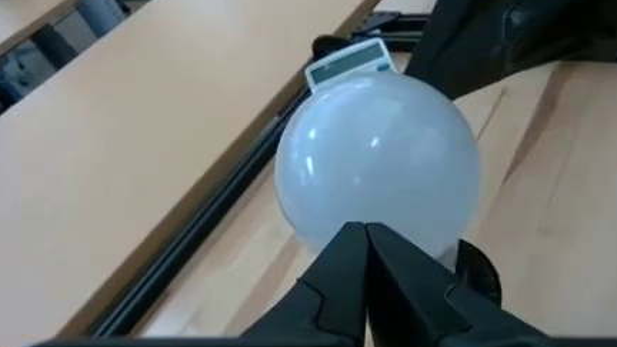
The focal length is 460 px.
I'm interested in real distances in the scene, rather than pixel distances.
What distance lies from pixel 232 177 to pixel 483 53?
0.487 meters

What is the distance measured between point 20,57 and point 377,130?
8.961 ft

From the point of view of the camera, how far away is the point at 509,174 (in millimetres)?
464

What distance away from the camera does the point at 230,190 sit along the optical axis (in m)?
0.587

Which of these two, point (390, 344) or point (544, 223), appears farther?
point (544, 223)

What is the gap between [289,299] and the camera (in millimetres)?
68

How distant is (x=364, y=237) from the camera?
0.310ft

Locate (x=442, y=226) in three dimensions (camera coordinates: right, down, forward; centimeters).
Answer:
(3.6, 1.4, 12.2)

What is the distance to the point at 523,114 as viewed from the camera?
1.682ft

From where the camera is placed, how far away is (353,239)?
0.305 feet

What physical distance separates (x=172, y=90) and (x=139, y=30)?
1.377 feet

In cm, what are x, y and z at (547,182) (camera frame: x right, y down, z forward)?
(23.3, 0.8, 44.2)

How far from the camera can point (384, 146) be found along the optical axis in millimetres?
118

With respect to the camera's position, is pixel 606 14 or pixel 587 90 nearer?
pixel 606 14

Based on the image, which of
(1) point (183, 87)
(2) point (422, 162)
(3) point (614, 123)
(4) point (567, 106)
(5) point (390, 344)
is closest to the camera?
(5) point (390, 344)

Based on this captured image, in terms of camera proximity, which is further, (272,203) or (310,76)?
(310,76)

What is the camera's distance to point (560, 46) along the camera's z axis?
0.164 metres

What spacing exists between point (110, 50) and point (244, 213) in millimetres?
804

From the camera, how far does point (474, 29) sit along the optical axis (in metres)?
0.147

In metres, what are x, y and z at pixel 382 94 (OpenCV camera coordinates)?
(0.020, -0.021, 0.124)

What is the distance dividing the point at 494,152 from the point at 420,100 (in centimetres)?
40.6

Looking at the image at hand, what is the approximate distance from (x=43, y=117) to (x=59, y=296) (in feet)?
1.866

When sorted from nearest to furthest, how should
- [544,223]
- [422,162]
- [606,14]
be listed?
[422,162]
[606,14]
[544,223]
